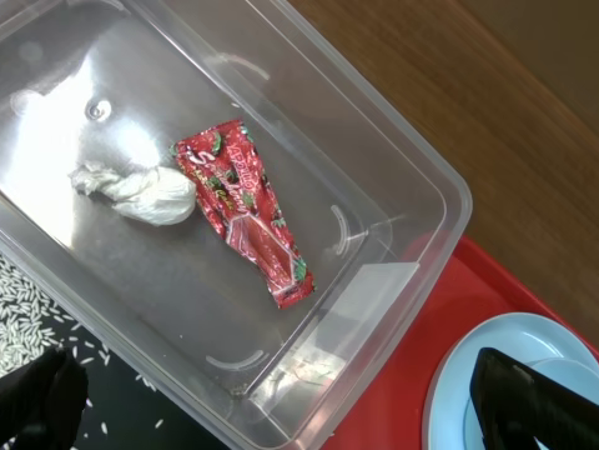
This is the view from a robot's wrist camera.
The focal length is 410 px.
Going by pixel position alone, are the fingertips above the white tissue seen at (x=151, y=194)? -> No
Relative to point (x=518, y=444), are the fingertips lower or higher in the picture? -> Higher
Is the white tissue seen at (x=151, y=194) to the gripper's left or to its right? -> Left
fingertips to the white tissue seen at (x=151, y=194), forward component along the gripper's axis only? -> 15.7 cm
